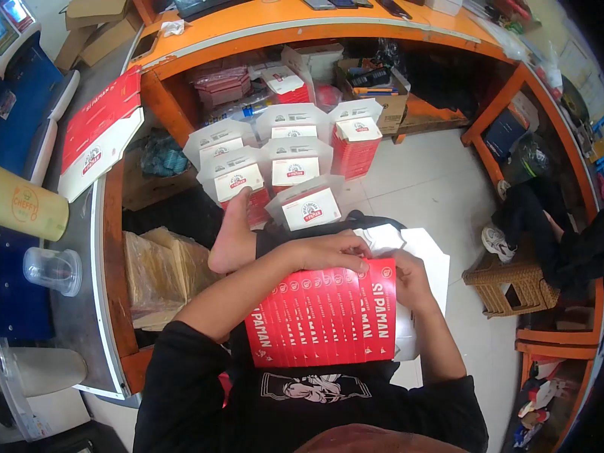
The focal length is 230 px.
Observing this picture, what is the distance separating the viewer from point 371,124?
0.88 metres

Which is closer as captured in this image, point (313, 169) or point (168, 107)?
point (168, 107)

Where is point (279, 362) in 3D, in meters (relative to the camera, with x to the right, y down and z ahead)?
(-0.035, 0.251, 0.377)

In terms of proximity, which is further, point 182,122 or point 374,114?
point 374,114

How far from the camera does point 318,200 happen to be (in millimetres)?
778

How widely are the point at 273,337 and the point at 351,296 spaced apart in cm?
16.0

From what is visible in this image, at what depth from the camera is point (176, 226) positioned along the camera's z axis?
1.07 m

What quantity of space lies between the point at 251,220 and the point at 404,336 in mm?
863

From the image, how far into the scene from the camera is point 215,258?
0.53 m

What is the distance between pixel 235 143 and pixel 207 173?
162 millimetres

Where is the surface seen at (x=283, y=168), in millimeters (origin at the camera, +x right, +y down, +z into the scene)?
(-69, -220, 861)

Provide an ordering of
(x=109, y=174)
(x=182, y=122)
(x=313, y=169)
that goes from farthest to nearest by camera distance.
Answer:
(x=313, y=169) → (x=182, y=122) → (x=109, y=174)

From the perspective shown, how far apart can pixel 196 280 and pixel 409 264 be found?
22.12 inches

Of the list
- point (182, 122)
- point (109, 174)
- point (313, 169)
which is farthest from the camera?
point (313, 169)

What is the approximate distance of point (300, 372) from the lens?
1.166 feet

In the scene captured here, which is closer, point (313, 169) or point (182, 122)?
point (182, 122)

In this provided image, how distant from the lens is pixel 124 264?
1.188ft

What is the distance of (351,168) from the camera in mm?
1057

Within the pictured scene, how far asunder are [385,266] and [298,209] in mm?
470

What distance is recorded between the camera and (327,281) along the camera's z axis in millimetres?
373

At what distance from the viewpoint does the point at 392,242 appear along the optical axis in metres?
0.46

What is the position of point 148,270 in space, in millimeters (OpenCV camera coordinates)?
(-338, 100, 429)

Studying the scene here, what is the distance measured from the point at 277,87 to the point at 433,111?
0.98 metres
